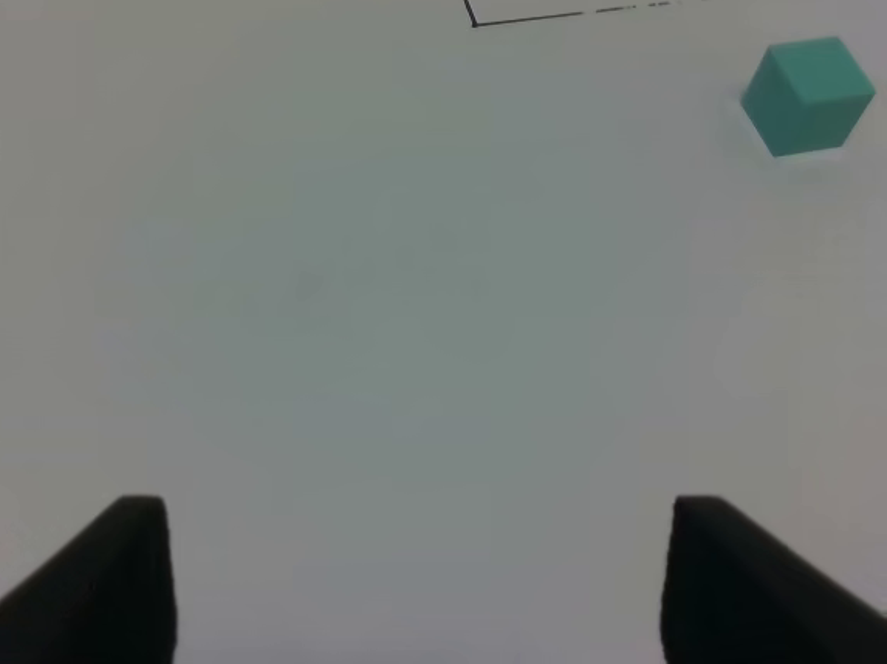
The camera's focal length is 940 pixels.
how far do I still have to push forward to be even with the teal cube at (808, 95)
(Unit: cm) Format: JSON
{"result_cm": 36.0}
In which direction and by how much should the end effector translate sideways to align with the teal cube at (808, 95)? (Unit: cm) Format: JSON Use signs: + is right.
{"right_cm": 19.8}
